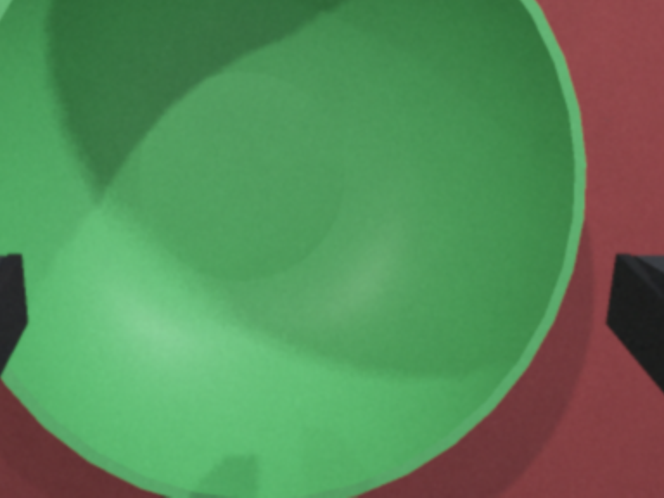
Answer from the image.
How far are you from the bowl at pixel (268, 180)? Measure from the fingertips. Report lengths in meters. Just the number.
0.13
Report the distance pixel (236, 185) lies ahead of the fingertips along the gripper's heading. Report lengths in meters. Just the number.
0.13
In which lateral direction, left or right, does pixel (236, 185) sit relative to the gripper?
left
